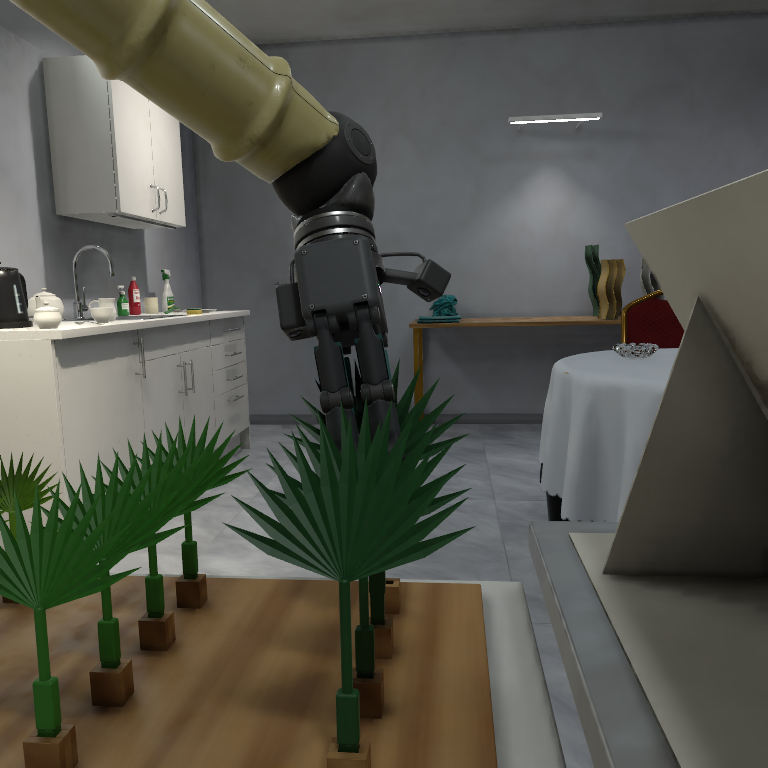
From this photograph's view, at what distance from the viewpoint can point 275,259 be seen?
5.024m

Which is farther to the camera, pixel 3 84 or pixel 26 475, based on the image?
pixel 3 84

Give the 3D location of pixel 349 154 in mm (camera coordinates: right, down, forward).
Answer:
(-26, -174, 503)

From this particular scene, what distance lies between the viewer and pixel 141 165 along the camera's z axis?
3.427 m

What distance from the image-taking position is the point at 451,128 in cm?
476.5

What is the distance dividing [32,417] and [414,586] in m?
2.071

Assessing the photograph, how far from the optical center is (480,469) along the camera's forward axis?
3769 mm

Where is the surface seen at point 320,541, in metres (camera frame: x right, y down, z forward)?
(-0.034, 0.084, 0.353)

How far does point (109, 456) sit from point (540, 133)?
366.4 cm

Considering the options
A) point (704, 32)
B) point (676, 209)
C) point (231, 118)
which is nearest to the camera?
point (676, 209)

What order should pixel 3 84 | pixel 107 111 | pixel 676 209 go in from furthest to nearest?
pixel 107 111
pixel 3 84
pixel 676 209

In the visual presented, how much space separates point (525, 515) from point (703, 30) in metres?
3.684

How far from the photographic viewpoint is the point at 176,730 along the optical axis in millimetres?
410

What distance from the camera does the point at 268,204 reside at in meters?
4.971

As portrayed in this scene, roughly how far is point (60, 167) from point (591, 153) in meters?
3.417

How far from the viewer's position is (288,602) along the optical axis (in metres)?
0.576

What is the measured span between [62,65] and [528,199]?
3.041m

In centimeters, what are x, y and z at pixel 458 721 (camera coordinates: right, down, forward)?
(4.6, 20.9, 41.2)

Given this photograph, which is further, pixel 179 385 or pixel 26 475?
pixel 179 385

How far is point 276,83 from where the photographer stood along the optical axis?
1.504 ft

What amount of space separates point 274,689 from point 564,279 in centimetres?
469.6

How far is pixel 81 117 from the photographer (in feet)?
10.375

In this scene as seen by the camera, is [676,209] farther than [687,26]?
No
